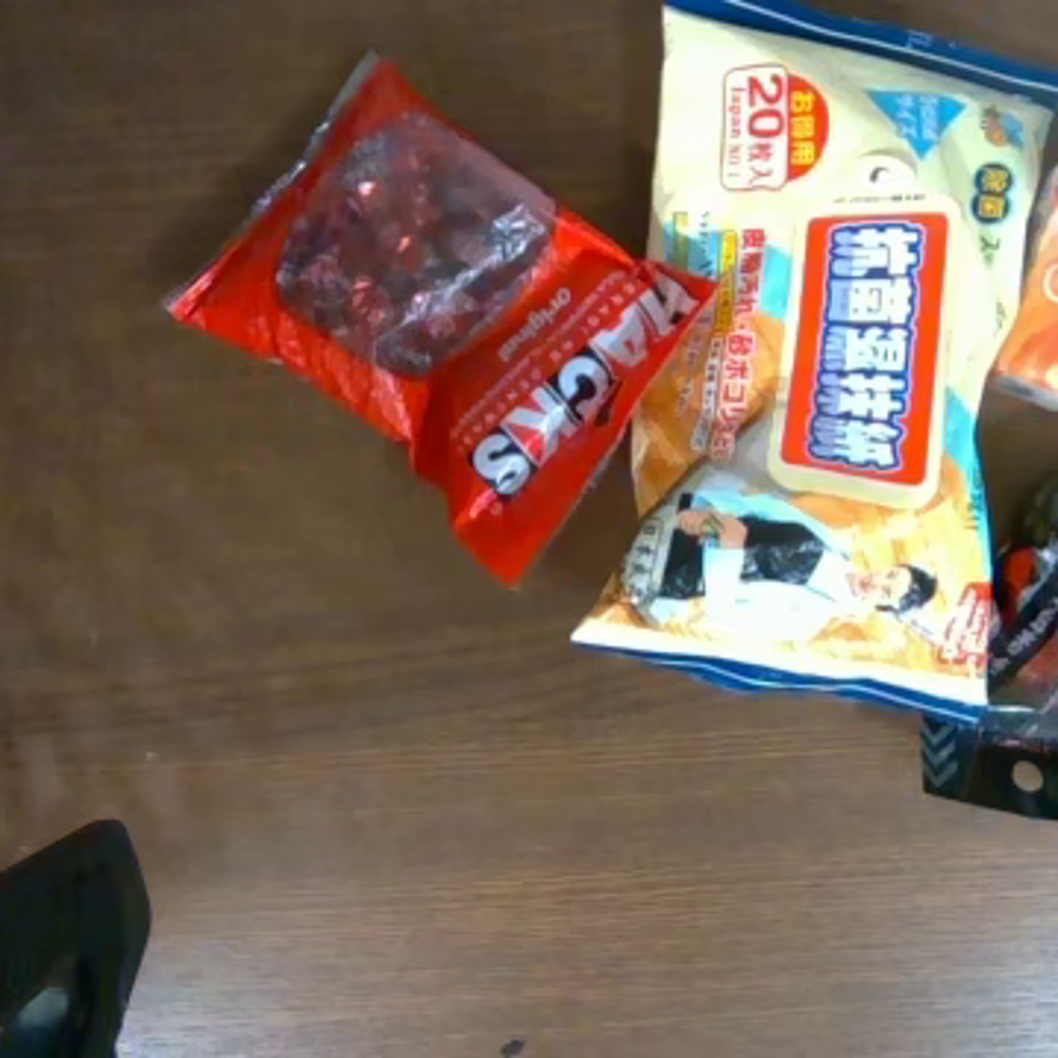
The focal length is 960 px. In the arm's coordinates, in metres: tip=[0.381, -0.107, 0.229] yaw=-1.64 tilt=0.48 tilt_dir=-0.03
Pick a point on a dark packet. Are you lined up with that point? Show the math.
Dark packet: at (1038, 762)
Spot straight below the gripper: (631, 658)
Offset right in the image ~ 0.136 m
Offset up in the image ~ -0.038 m
Image right, in the arm's axes = (cos(yaw), sin(yaw)) = (cos(-1.64), sin(-1.64)) = (-0.069, -0.998)
Image up, in the arm's axes = (-sin(yaw), cos(yaw)) = (0.998, -0.069)
Move = offset right * image right + offset up * image up = 0.136 * (-0.069, -0.998) + (-0.038) * (0.998, -0.069) = (-0.047, -0.133) m
Goal = tip + move = (0.381, -0.107) + (-0.047, -0.133) = (0.334, -0.240) m
Length of the move = sqrt((-0.047)**2 + (-0.133)**2) = 0.141 m
Lined up (within 0.02 m)? 0.141 >= 0.02, so no
